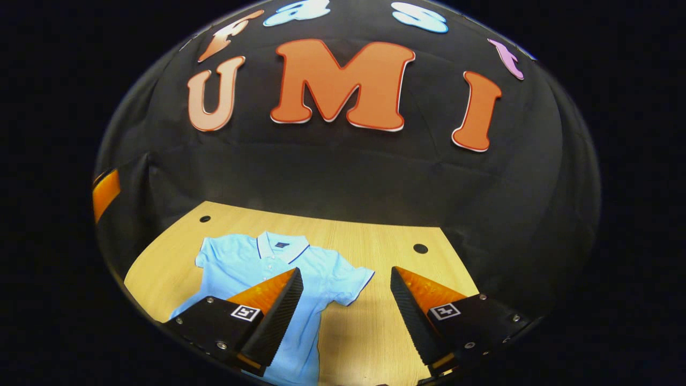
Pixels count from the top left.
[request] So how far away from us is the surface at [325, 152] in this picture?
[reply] 47.6 centimeters
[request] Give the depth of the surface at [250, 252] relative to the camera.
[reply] 40.7 centimeters
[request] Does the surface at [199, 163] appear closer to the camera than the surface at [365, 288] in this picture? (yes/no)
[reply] no
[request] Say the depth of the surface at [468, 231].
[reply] 61.4 centimeters
